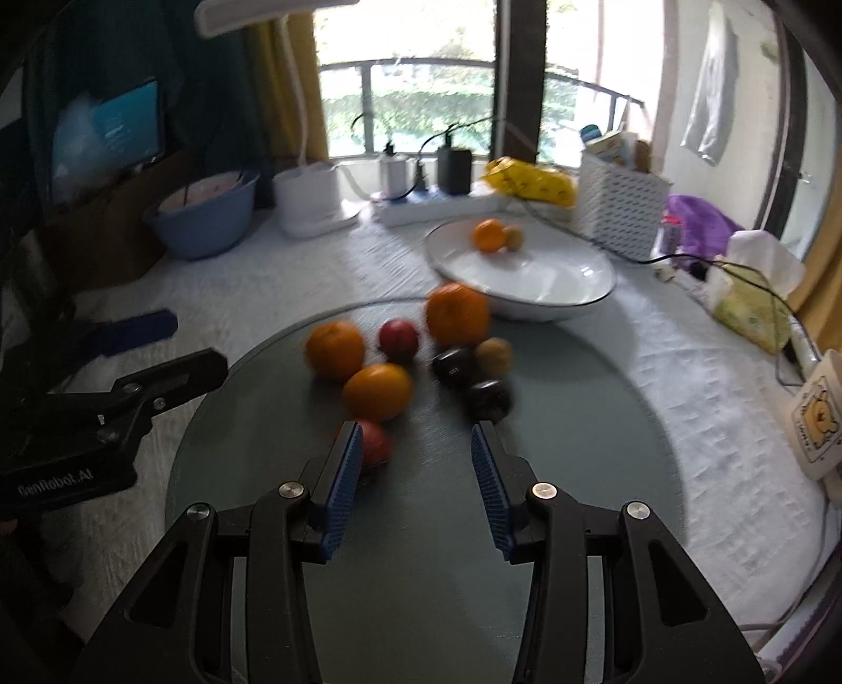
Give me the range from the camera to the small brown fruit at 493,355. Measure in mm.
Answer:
~190 millimeters
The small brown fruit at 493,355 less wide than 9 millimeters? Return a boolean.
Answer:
False
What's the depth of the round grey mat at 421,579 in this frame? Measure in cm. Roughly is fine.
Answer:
~12 centimeters
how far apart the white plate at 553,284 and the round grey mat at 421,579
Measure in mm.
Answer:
~256 millimeters
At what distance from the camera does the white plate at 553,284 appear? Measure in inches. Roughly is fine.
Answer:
~11 inches
